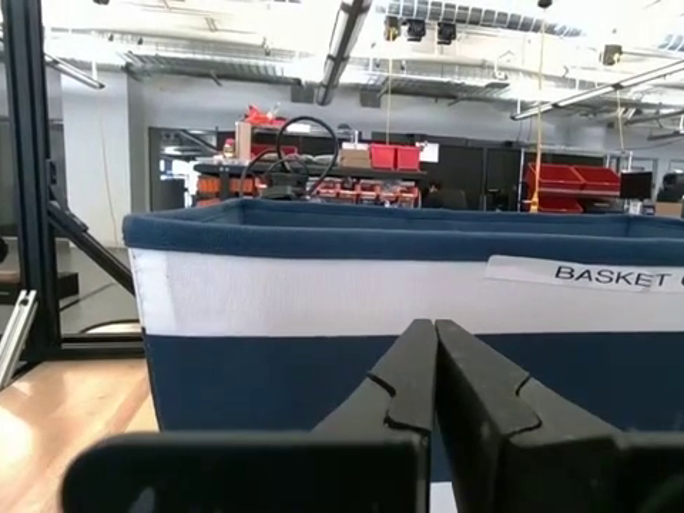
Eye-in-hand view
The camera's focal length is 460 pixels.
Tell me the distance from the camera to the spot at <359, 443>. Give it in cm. 3.5
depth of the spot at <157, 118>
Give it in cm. 511.4
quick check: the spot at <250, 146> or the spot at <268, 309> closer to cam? spot at <268, 309>
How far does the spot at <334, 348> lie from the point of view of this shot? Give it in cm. 14.8
